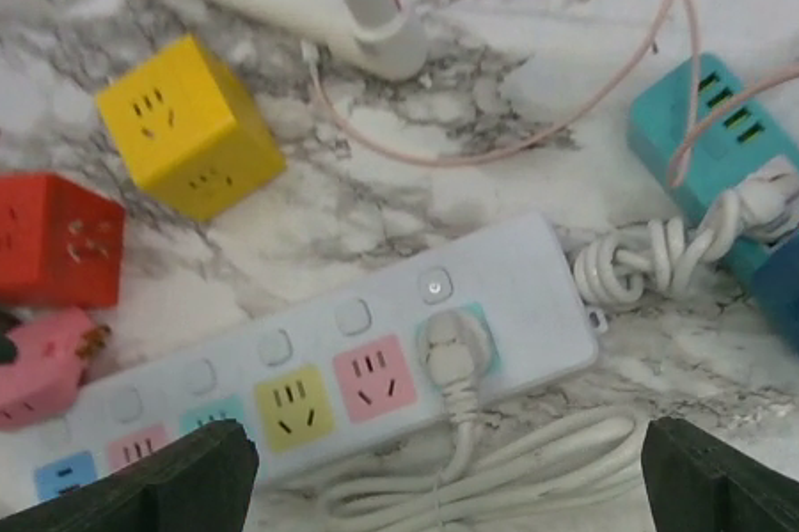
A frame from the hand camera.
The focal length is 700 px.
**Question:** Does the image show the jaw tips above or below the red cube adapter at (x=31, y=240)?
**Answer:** Below.

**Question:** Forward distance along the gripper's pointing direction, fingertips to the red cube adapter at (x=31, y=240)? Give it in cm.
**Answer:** 17.6 cm.

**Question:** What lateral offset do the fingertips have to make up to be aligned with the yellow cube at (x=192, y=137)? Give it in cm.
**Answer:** Left 12.6 cm.

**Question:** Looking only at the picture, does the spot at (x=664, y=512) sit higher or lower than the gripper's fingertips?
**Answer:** Lower.

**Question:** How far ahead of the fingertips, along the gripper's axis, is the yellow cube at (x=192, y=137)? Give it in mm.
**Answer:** 207 mm.

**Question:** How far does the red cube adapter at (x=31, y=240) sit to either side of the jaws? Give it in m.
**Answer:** Left 0.208 m.

